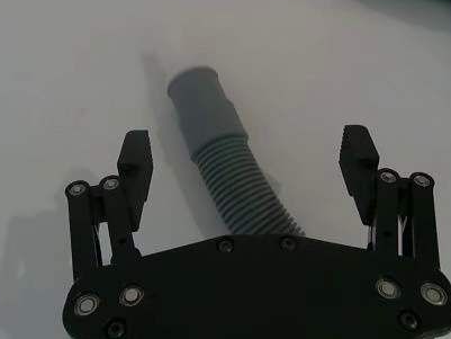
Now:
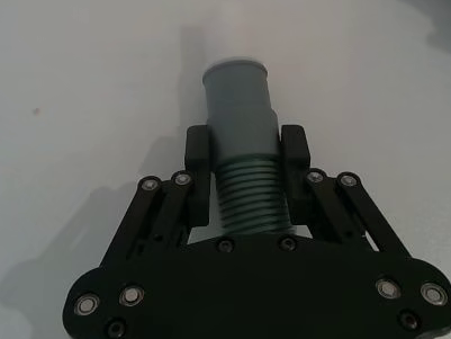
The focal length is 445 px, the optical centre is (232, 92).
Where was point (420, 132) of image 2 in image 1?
[396, 118]
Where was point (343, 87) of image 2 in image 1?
[332, 84]
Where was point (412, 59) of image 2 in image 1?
[389, 62]
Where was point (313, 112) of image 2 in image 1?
[307, 103]
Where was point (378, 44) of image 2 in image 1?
[360, 50]
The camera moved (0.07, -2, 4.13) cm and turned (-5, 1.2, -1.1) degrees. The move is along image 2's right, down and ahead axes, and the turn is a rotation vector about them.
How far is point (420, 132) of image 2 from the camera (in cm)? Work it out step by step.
Match in image 1: (396, 118)
Lens distortion: small
Corrected for the turn = (396, 118) rotated by (5, -1.2, 1.1) degrees = (385, 82)
Disparity in y = 82 - 132 = -50 px
Pixels from centre = 82 - 92 = -10 px
Depth = (focal length * move down - pixels from centre * move ahead) / disparity = (445 * (-2) - (-10) * 4.13) / (-50) = (-890 - (-41.3)) / (-50) = -848.7 / (-50) = 17.0 cm
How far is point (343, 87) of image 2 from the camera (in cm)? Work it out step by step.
Match in image 1: (332, 84)
Lens distortion: small
Corrected for the turn = (332, 84) rotated by (5, -1.2, 1.1) degrees = (323, 47)
Disparity in y = 47 - 87 = -40 px
Pixels from centre = 47 - 92 = -45 px
Depth = (focal length * move down - pixels from centre * move ahead) / disparity = (445 * (-2) - (-45) * 4.13) / (-40) = (-890 - (-185.85)) / (-40) = -704.15 / (-40) = 17.6 cm
